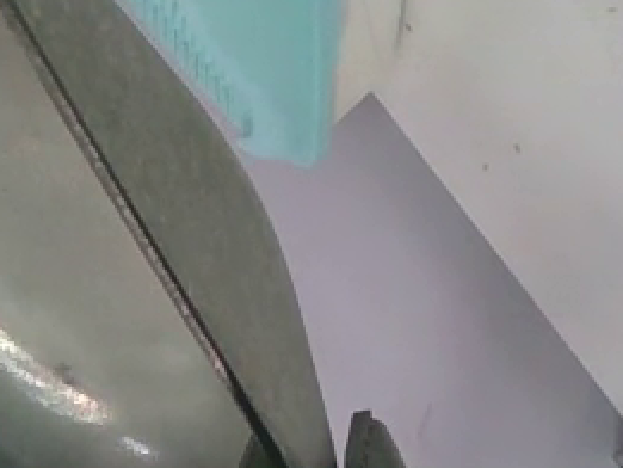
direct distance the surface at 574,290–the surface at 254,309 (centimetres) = 65.5
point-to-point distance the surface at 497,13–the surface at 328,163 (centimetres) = 28.9
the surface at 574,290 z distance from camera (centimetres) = 74.1
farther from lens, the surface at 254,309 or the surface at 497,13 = surface at 497,13
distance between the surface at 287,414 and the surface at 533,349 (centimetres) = 77.7
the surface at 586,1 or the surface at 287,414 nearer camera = surface at 287,414
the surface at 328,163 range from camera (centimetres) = 87.6
